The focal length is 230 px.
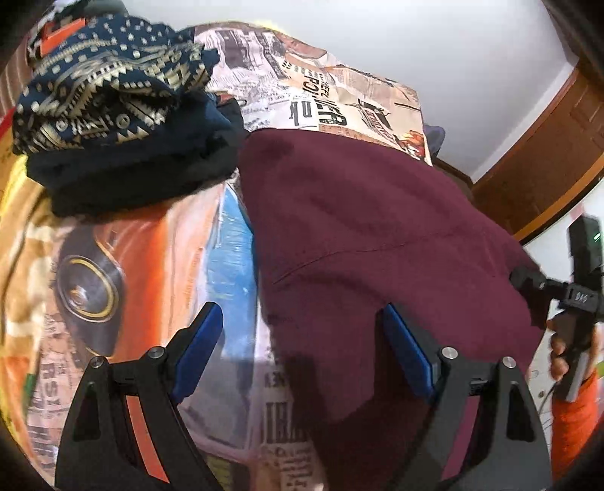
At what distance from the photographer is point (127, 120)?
12.4 cm

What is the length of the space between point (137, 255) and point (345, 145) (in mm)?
235

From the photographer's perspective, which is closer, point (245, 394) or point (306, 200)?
point (245, 394)

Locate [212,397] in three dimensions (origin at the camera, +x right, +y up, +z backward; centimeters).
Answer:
(-5.7, -9.7, -11.6)

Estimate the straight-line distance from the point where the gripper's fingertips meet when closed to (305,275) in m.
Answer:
0.018

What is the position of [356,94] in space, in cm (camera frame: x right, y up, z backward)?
(14.5, 40.6, -51.5)

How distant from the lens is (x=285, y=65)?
0.446m

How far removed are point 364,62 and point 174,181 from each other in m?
1.389

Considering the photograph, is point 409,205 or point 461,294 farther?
point 409,205

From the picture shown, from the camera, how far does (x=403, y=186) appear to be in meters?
0.168

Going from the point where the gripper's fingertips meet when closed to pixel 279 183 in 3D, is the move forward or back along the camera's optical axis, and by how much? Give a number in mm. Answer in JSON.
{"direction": "forward", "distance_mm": 40}

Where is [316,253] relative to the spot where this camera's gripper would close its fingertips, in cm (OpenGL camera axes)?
(0.9, 3.0, -0.9)

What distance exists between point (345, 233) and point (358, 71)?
626 mm

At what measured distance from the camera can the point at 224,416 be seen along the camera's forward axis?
11.0 cm

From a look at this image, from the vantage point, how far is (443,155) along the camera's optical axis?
5.269ft

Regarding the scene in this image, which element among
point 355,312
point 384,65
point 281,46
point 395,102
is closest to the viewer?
point 355,312

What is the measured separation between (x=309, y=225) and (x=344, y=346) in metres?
0.078

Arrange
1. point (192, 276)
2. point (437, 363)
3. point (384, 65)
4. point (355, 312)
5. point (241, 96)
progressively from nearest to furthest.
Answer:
1. point (437, 363)
2. point (355, 312)
3. point (192, 276)
4. point (241, 96)
5. point (384, 65)

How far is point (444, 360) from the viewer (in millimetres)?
61

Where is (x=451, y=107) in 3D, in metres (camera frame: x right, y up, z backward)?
(1.068, 0.994, -1.189)

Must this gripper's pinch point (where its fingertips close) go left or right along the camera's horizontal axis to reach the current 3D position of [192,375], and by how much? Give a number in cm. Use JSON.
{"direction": "left", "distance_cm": 4.1}

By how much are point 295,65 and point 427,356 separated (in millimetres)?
642

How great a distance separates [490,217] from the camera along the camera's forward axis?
150.8 centimetres

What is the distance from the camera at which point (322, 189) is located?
160 millimetres

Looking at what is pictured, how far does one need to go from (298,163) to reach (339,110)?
0.222 meters

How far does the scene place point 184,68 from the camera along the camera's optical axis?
12.3cm

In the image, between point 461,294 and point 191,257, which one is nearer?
point 461,294
